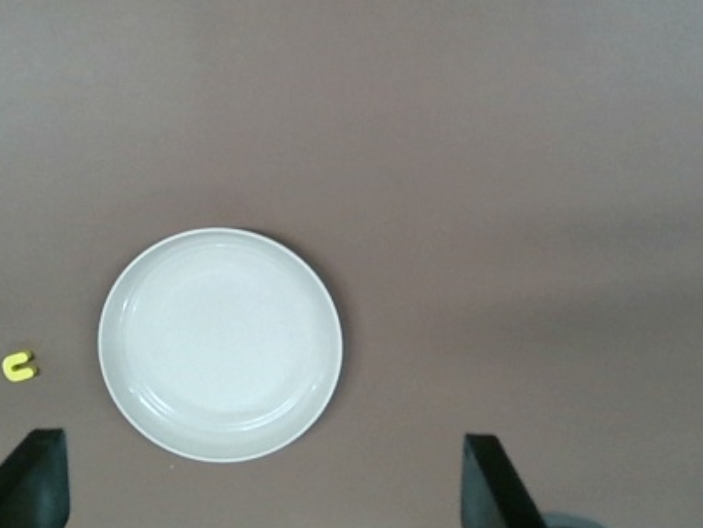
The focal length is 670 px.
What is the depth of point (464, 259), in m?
0.55
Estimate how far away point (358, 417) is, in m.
0.57
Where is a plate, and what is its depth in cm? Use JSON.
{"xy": [219, 327], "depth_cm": 56.0}
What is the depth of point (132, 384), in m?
0.56
